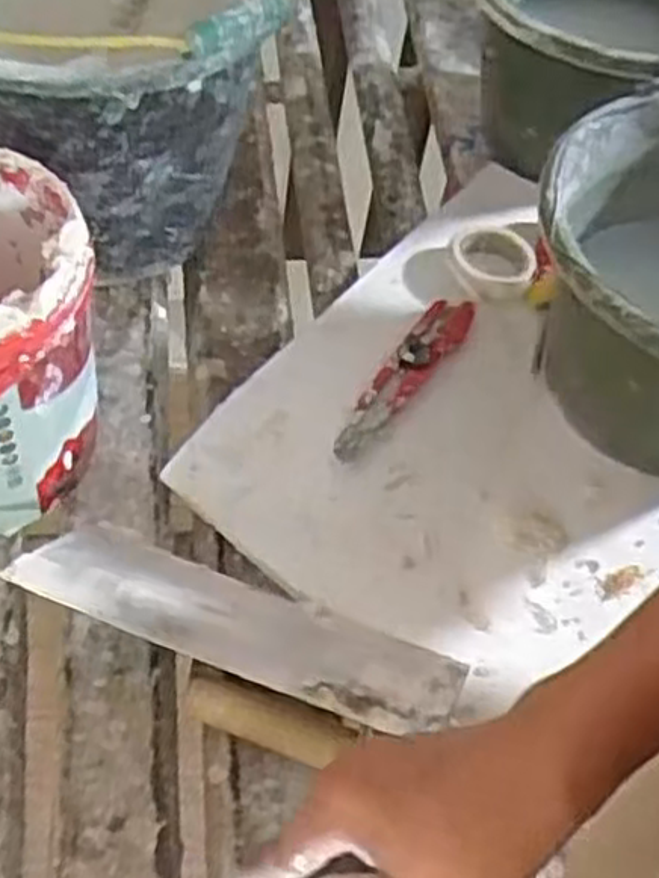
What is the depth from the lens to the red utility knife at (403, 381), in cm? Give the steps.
Edges: (468, 300), (339, 460)
Actual size parallel to the image plane ~ 14.9 cm
Size in pixels = sqrt((468 - 339)**2 + (460 - 300)**2) = 206 px
Focal length ~ 1040 px
Distance from the camera = focal length * actual size / size in pixels = 1040 * 14.9 / 206 = 75.2 cm
